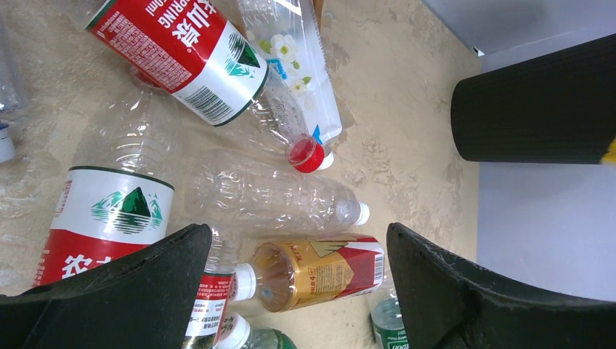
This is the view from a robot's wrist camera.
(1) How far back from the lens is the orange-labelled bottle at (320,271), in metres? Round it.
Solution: Somewhere near 0.29m.
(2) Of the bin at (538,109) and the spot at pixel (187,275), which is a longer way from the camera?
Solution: That would be the bin at (538,109).
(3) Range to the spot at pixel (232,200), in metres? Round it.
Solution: That's 0.24m.
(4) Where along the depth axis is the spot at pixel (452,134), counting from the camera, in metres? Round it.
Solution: The camera is 0.65m from the spot at pixel (452,134).
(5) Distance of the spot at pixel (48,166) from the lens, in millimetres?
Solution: Somewhere near 209mm.
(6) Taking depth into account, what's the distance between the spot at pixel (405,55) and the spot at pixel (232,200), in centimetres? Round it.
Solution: 43cm or so.
